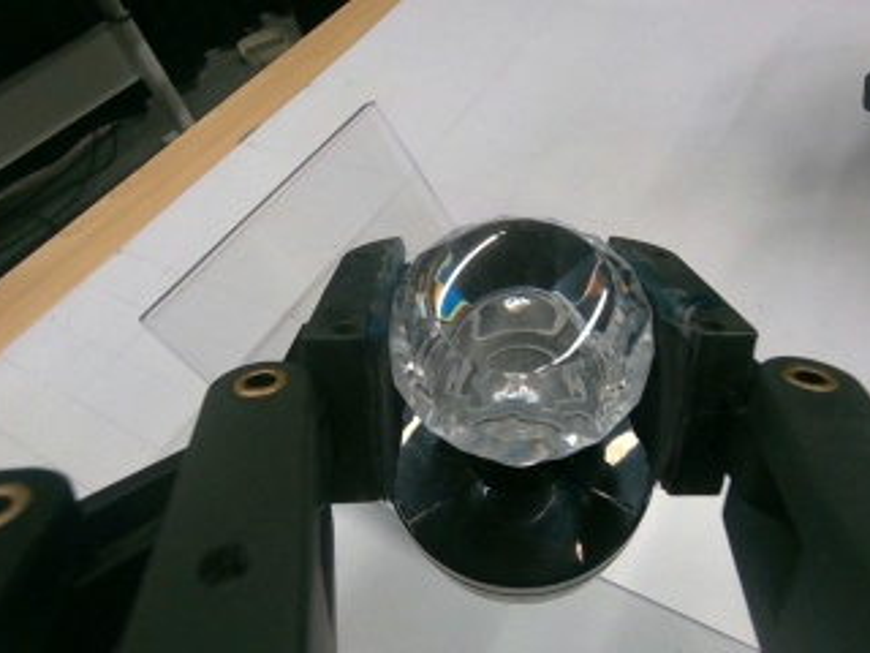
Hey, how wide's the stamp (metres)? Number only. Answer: 0.034
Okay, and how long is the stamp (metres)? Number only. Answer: 0.064
